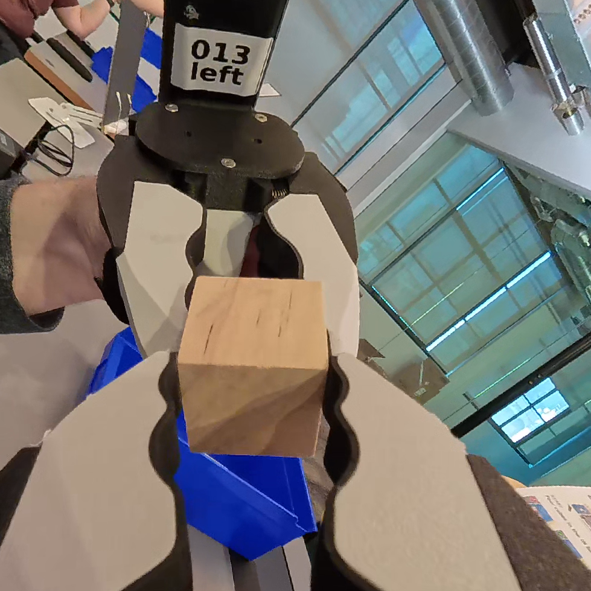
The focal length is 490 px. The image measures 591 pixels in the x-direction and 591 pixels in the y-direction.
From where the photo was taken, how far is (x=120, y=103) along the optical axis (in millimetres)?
1492

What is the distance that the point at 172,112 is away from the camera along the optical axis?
0.227 m

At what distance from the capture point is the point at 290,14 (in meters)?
5.039

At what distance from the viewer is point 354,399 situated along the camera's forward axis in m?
0.105

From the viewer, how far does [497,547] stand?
7.0cm

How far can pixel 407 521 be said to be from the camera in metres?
0.073

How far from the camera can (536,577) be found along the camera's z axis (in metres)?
0.066

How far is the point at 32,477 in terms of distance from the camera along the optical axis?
0.248 feet

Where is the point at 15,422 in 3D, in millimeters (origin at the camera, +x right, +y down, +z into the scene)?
(-279, 127, 444)

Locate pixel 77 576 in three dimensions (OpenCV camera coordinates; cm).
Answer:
(-3.0, 3.9, 5.9)

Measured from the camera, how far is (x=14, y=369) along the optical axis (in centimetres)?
50.0
